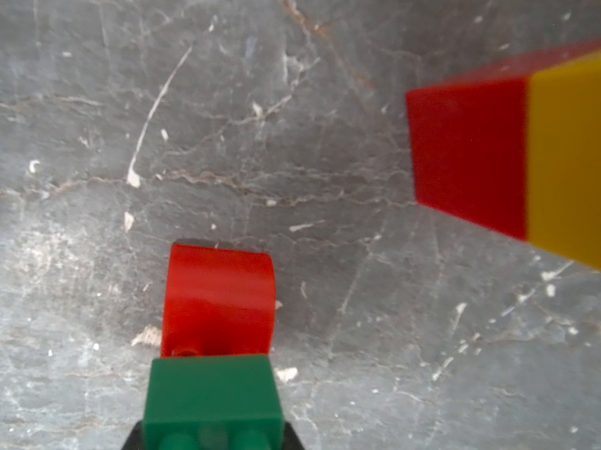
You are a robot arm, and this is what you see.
From where this photo was taken, how far away is point (252, 35)? Round it. Don't use digits.
Nine centimetres.
From where this photo was taken, how far away is point (189, 51)? Round it. Don't use digits.
Nine centimetres.
From where this photo was taken, how far away is point (360, 45)? Round it. Don't use digits.
Ten centimetres.
From where this photo was taken, how far away is point (470, 249)? Round it. Don't use digits.
Thirteen centimetres.
From where this photo was taken, how far away is point (441, 358)? Round it. Don't use digits.
Fourteen centimetres.
From where this photo was taken, how far away is point (27, 98)? Round it. Don't use digits.
Eight centimetres.
